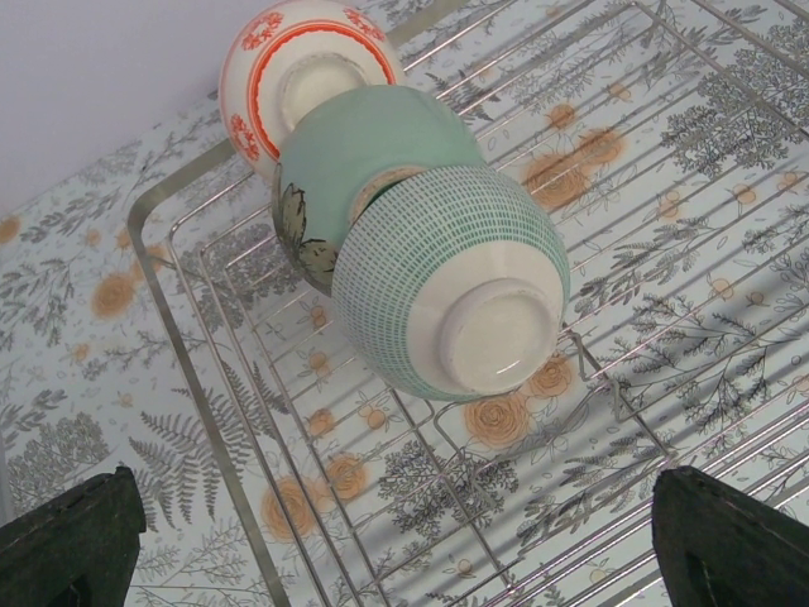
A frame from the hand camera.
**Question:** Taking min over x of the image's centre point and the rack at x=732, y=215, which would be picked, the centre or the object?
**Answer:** the centre

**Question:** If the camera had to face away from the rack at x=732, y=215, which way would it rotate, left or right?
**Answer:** left

